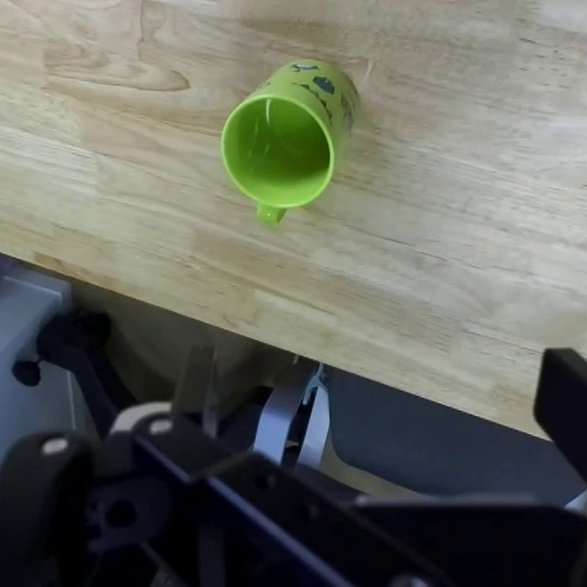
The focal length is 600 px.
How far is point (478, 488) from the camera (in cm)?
105.0
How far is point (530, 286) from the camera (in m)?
0.533
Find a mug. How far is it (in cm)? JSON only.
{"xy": [279, 154], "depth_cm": 50.4}
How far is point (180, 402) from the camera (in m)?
0.125
